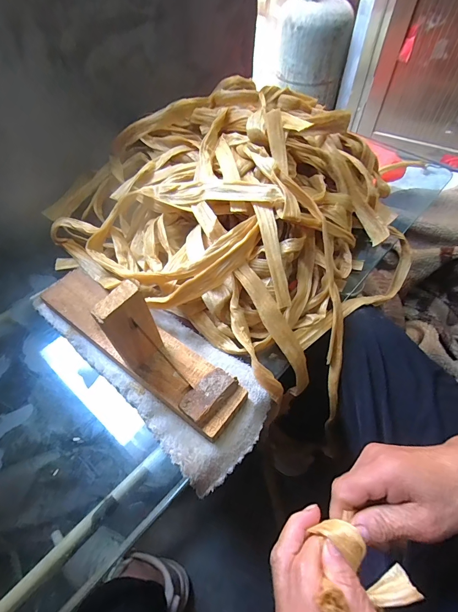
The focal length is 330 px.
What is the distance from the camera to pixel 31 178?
529 millimetres

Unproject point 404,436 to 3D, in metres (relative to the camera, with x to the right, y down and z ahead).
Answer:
(0.195, 0.146, 0.365)

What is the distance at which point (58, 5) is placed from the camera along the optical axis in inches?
17.48

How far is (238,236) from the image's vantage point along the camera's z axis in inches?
14.31

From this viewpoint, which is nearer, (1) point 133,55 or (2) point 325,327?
(2) point 325,327

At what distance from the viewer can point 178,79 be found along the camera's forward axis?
0.61 meters

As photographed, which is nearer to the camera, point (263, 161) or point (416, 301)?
point (263, 161)

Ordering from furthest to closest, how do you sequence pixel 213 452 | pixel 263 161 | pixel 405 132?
pixel 405 132 → pixel 263 161 → pixel 213 452

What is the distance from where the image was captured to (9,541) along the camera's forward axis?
591 mm

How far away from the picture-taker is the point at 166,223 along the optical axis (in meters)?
0.43

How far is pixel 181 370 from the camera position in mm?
347

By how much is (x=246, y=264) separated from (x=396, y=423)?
0.808ft

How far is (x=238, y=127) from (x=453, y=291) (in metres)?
0.56

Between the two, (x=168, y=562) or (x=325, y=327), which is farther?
(x=168, y=562)

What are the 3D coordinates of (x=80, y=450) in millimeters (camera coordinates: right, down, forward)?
(-283, 274, 624)

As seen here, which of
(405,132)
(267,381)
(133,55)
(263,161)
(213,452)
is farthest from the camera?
(405,132)

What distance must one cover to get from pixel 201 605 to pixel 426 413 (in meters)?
0.53

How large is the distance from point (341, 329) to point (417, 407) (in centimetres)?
11.6

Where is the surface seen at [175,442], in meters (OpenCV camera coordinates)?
(-0.052, 0.133, 0.321)

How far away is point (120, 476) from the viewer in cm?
64.9

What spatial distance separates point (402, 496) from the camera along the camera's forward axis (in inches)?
9.54

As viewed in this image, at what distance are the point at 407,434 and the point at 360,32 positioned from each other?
154.4 cm

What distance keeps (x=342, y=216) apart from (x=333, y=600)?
1.255ft
